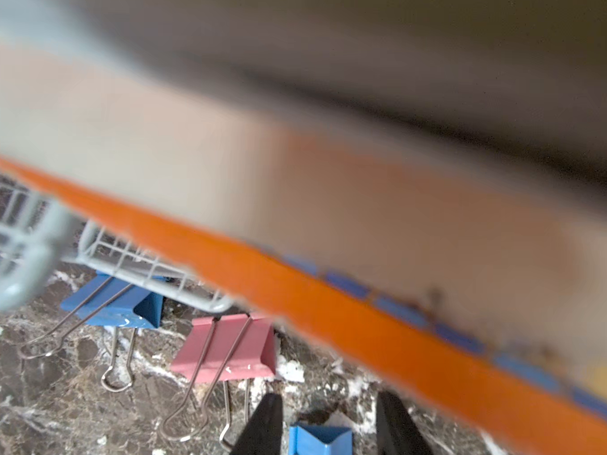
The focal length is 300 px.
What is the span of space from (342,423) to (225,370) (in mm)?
69

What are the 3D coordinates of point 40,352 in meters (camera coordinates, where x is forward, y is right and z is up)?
(0.215, -0.176, -0.079)

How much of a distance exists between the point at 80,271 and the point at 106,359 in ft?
0.205

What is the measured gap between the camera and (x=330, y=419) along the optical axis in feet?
0.533

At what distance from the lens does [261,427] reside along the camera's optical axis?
0.247ft

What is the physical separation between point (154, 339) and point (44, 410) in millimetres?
83

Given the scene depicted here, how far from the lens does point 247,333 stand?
17.2 cm

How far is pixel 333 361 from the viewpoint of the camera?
16.9 cm

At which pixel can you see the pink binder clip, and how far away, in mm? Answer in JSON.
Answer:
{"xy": [225, 349], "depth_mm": 164}

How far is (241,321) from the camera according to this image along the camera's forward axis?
0.181 meters

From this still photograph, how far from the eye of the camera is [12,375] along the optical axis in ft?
0.705

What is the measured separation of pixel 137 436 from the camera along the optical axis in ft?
0.607

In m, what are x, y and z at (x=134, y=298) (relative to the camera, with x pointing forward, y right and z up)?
(0.185, -0.099, -0.040)

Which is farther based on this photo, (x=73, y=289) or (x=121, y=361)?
(x=73, y=289)

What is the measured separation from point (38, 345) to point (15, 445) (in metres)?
0.056

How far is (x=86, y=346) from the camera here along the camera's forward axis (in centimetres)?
20.8
